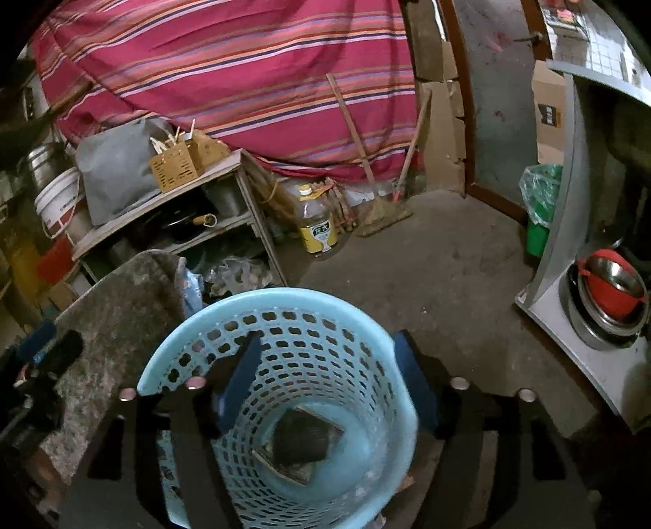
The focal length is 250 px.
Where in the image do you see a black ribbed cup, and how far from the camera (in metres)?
(301,442), 0.285 metres

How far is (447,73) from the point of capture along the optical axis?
94.5 centimetres

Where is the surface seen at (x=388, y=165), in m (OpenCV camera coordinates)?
(0.342, -0.565, 1.280)

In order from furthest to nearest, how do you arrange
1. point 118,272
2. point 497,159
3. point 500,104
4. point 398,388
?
point 497,159 → point 500,104 → point 118,272 → point 398,388

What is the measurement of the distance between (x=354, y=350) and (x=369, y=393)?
0.064 metres

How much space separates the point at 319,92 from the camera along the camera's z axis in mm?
970

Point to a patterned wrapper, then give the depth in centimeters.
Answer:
(285, 468), 26.9 centimeters

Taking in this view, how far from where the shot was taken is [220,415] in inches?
2.50

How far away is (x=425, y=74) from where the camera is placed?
1.016 meters

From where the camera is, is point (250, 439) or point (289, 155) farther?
point (289, 155)

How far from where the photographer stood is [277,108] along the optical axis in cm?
95.0

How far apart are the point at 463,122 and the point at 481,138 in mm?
133

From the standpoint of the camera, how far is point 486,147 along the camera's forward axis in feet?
3.368

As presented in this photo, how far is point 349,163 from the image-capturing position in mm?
1211

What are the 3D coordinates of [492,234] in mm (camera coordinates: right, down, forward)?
(801, -157, 1020)

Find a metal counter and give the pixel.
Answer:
(570, 244)

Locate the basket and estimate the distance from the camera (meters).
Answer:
[281,301], 0.252 meters

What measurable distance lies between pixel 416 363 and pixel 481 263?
3.343 ft

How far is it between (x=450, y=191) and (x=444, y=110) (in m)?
0.519

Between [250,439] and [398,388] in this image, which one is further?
[250,439]

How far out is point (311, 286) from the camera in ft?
3.362
